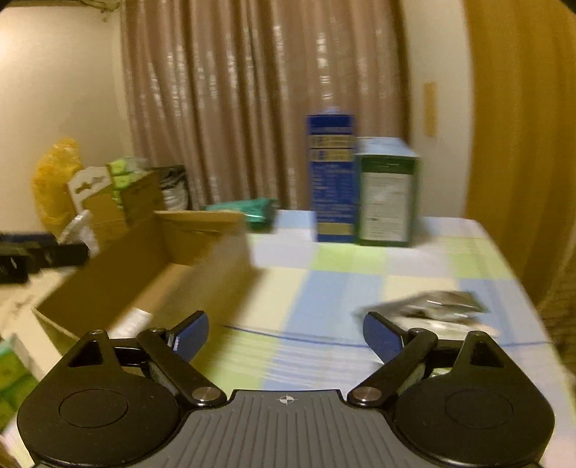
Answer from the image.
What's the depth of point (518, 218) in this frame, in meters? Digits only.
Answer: 0.601
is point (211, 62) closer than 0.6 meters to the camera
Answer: no
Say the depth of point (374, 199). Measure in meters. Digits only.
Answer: 0.527
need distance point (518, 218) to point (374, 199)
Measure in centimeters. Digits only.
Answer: 52.0
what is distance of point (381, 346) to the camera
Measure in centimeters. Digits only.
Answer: 9.8
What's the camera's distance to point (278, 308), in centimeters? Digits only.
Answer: 43.3
